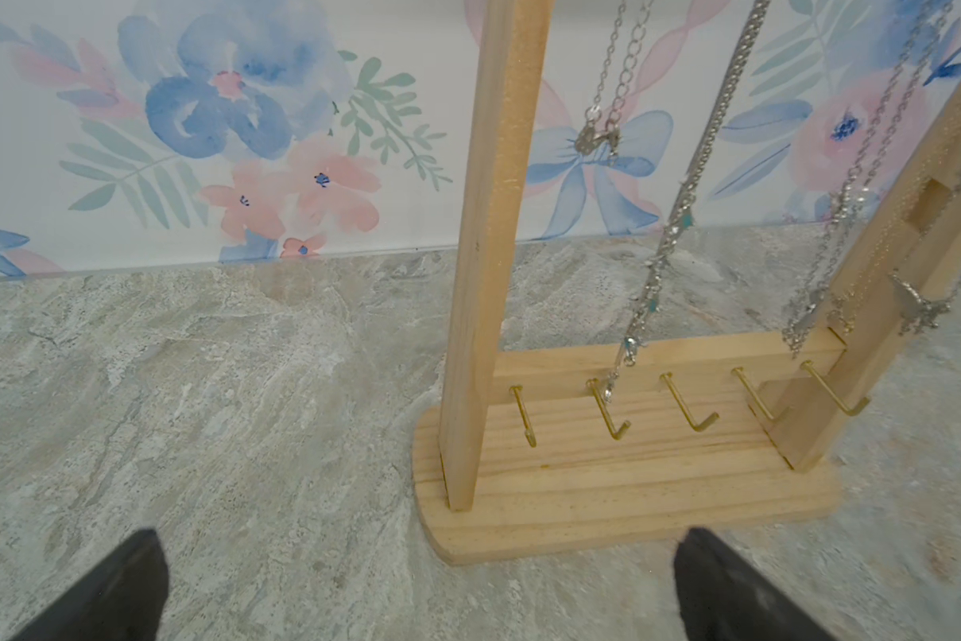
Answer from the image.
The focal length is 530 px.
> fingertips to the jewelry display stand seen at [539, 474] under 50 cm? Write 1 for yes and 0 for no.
1
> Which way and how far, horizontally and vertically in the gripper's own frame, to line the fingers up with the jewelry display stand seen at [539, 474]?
6.6 cm right, 16.1 cm down
